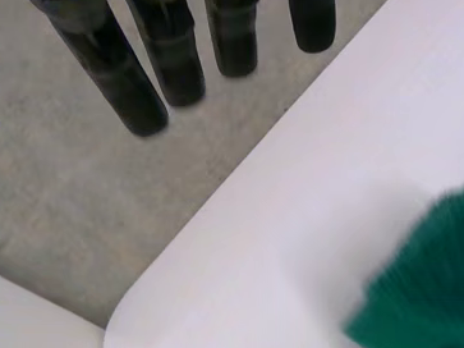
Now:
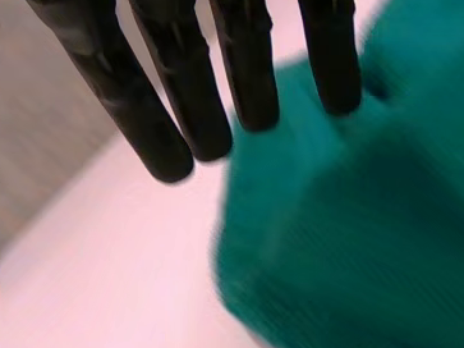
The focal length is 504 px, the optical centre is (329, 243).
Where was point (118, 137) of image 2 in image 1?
[244, 165]
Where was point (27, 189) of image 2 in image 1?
[149, 227]
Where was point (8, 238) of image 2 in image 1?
[130, 280]
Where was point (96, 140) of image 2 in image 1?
[220, 169]
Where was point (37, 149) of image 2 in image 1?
[159, 183]
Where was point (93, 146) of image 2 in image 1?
[217, 176]
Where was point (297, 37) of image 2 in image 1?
out of view
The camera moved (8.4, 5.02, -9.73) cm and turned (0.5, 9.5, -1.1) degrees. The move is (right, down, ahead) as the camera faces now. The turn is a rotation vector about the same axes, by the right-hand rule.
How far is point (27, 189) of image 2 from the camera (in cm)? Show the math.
Match in image 1: (149, 227)
Lens distortion: small
Without the rotation = (149, 227) rotated by (-0.5, -9.5, 1.1) degrees = (48, 226)
Shift in y = 226 − 189 = 37 px
Pixels from centre = 226 − 243 = -17 px
Depth = (focal length × move down − pixels from centre × move ahead) / shift = (504 × 5.02 − (-17) × (-9.73)) / 37 = (2530.08 − 165.41) / 37 = 2364.67 / 37 = 63.9 cm
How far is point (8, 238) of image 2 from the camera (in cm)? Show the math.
Match in image 1: (130, 280)
Lens distortion: small
Without the rotation = (130, 280) rotated by (-0.5, -9.5, 1.1) degrees = (25, 283)
Shift in y = 283 − 238 = 45 px
Pixels from centre = 283 − 243 = 40 px
Depth = (focal length × move down − pixels from centre × move ahead) / shift = (504 × 5.02 − 40 × (-9.73)) / 45 = (2530.08 − (-389.2)) / 45 = 2919.28 / 45 = 64.9 cm
